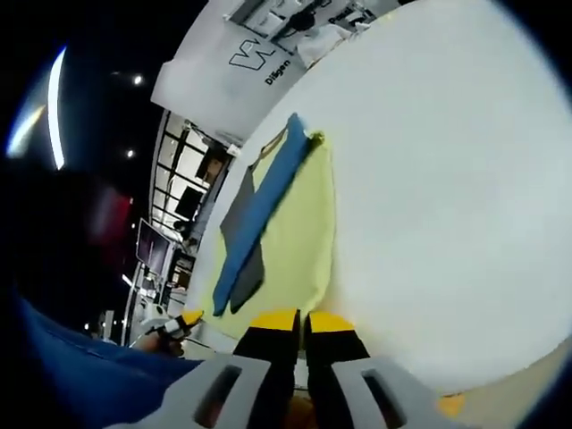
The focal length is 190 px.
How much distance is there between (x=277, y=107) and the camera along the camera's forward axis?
87.1 centimetres

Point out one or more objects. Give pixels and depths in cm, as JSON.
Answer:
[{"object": "garment", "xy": [299, 241], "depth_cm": 17.9}, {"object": "blue sleeve", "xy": [264, 201], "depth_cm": 28.5}]

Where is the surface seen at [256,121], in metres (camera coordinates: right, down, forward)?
(-0.635, -1.560, 2.560)

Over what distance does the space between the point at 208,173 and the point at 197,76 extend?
1.59m

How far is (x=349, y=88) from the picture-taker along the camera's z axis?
0.25 metres

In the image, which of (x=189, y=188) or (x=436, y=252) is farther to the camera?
(x=189, y=188)

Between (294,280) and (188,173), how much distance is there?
4.84m

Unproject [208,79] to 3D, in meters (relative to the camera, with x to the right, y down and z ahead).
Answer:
(-1.304, -2.108, 1.942)

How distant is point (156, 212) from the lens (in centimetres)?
499.6

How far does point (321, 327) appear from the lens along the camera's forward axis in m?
0.08

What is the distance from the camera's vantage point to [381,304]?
91 millimetres

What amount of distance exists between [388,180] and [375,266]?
0.208 feet

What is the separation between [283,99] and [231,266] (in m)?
0.92

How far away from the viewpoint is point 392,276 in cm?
9.4

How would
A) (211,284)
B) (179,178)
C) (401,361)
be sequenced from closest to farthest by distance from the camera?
1. (401,361)
2. (211,284)
3. (179,178)

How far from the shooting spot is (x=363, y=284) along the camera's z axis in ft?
0.35

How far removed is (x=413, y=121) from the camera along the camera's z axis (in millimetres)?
121

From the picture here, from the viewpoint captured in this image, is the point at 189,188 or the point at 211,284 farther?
the point at 189,188
